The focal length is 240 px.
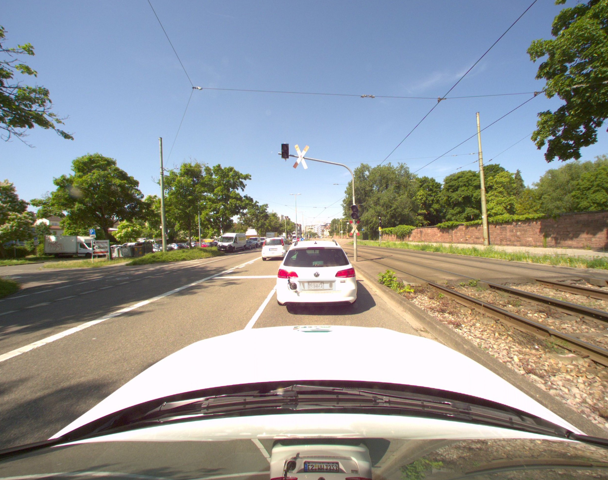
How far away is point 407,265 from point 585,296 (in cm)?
539

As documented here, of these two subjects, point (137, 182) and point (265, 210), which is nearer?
point (137, 182)

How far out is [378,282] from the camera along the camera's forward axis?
6.97 metres

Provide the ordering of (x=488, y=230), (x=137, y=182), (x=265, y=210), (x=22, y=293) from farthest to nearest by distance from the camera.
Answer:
1. (x=265, y=210)
2. (x=137, y=182)
3. (x=488, y=230)
4. (x=22, y=293)

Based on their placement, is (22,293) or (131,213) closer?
(22,293)

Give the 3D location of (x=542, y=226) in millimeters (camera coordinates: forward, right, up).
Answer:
(14748, 15144, 865)

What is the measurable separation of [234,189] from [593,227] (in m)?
34.5

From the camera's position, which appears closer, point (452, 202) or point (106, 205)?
point (106, 205)

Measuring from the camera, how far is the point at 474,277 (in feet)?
22.1

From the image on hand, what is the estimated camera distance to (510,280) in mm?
6899

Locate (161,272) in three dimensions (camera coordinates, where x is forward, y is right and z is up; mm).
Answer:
(12464, -7290, -1614)

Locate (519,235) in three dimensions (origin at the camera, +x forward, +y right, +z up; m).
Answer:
(16.47, 15.21, 0.34)

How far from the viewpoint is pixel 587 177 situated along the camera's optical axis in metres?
47.5

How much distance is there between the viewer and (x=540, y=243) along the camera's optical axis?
15.0 meters

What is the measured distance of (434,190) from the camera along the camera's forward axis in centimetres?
7479

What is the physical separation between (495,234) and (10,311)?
85.0ft

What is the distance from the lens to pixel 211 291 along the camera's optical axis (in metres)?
6.98

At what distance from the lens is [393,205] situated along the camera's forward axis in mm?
48840

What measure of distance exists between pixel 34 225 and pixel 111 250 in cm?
1617

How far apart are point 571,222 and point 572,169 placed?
68183 mm

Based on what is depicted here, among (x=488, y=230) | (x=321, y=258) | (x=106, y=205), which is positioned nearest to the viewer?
(x=321, y=258)

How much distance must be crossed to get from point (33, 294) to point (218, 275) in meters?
5.99

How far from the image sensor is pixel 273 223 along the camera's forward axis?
208ft
